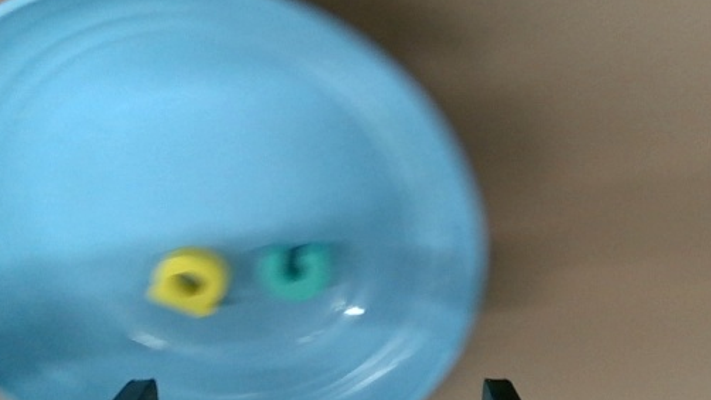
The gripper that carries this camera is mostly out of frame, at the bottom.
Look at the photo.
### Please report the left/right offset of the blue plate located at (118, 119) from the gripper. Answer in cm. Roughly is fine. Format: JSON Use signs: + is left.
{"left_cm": 7}

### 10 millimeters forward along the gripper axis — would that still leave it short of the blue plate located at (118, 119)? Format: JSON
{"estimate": true}

